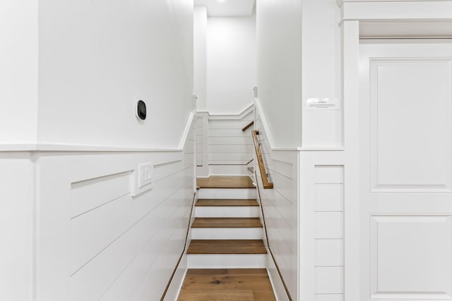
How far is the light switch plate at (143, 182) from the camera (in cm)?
111.7
